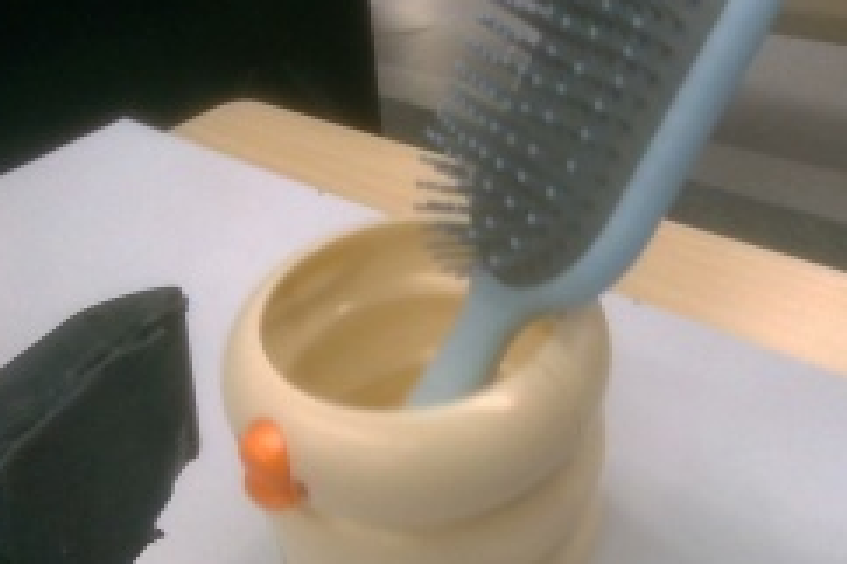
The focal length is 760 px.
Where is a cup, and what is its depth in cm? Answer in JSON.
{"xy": [425, 485], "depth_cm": 17.2}
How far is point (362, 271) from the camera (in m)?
0.235
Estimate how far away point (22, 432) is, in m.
0.060
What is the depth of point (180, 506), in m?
0.274
